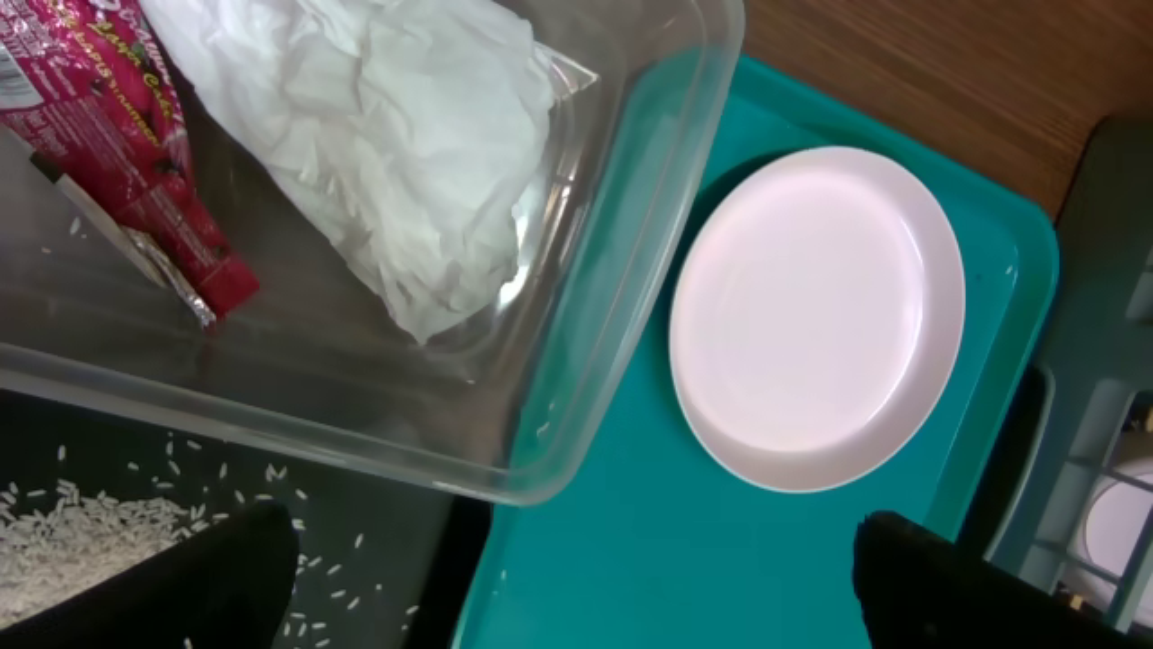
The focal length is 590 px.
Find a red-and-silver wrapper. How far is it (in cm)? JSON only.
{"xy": [134, 163], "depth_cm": 20.1}
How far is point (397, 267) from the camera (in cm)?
22.9
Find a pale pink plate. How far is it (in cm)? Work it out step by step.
Position in the image: (820, 316)
Edges: (761, 487), (872, 154)
Apparent span = √((872 - 761)² + (487 - 154)²) = 351 px
True span ≈ 19.1 cm
Distance from the camera = focal length · true span / apparent span = 590 · 19.1 / 351 = 32.1 cm
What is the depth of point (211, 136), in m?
0.24
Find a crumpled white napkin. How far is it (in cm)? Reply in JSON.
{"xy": [377, 146], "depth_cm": 21.7}
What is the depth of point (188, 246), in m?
0.21
